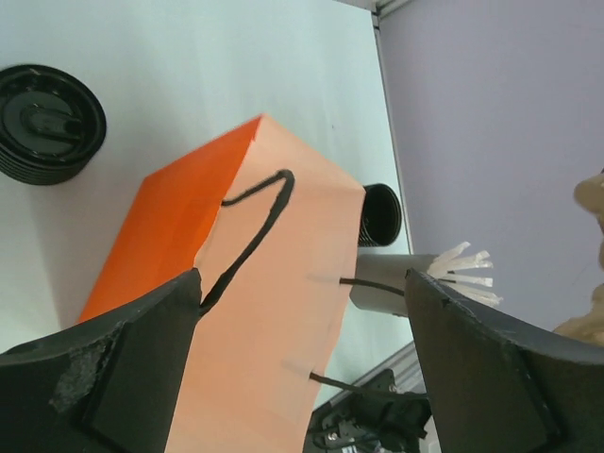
Input: If this photo is mirrored horizontally, which side of the black ribbed cup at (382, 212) will the black lid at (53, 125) be on, left or right?
Output: Right
Input: If something struck the black lid on its right as seen in the photo, would the black lid move toward the middle or the edge of the frame?
Output: The edge
Input: In a top-to-bottom list of what's in the photo, would the black ribbed cup be placed after the black lid?
Output: Yes
